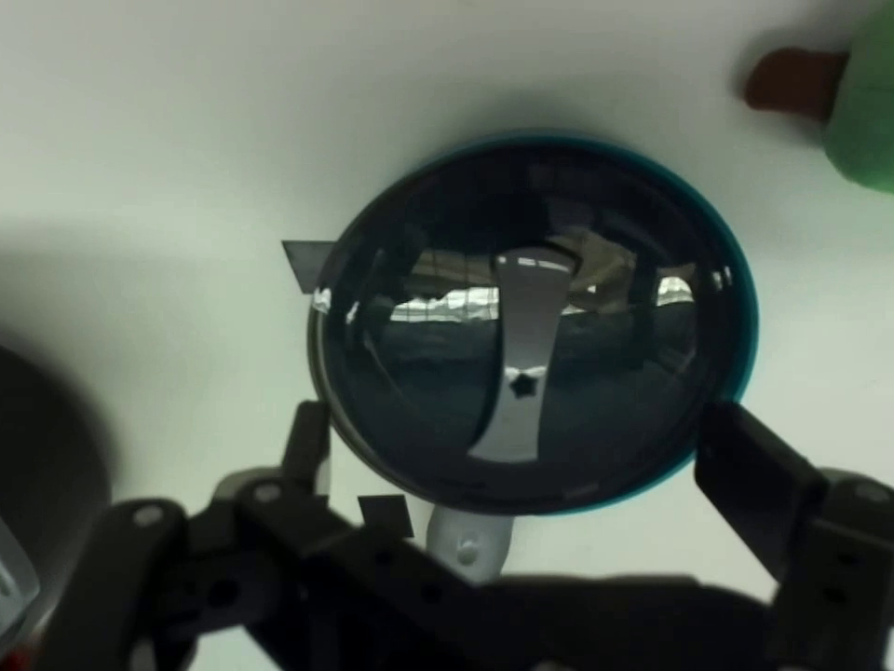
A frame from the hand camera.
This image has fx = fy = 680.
| the black lid physical width | 11 cm |
| sensor-to-black lid distance | 18 cm |
